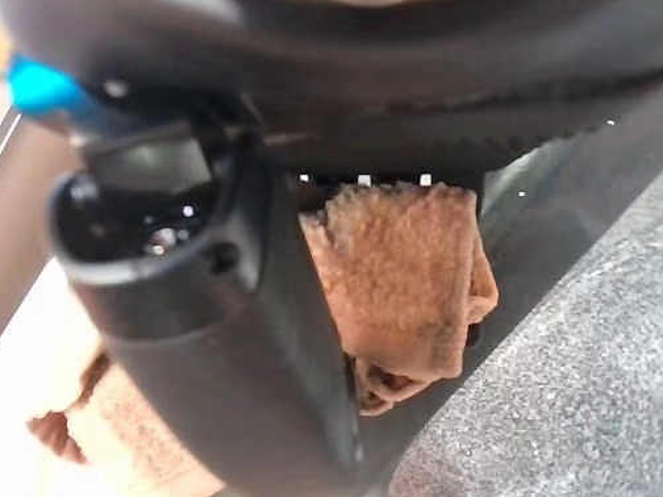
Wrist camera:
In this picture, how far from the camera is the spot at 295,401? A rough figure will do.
71 mm
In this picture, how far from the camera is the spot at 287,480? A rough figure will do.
82 mm
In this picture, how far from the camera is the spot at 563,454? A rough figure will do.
384 mm
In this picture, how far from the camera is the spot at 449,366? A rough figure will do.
92 mm
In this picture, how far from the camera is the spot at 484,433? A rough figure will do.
445 mm
